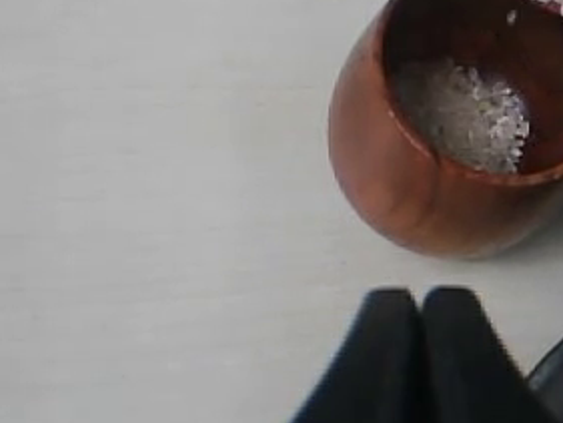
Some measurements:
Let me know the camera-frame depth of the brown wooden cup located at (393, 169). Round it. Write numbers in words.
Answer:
Ten inches.
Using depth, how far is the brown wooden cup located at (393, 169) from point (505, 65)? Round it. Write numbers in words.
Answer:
Three inches.
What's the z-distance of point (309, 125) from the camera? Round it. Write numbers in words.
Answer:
Twelve inches.
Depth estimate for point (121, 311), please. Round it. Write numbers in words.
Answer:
Twelve inches.
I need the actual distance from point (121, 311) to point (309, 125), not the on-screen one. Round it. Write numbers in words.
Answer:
Three inches.
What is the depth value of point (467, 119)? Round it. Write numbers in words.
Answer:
Twelve inches.
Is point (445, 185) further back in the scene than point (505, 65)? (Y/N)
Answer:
N.
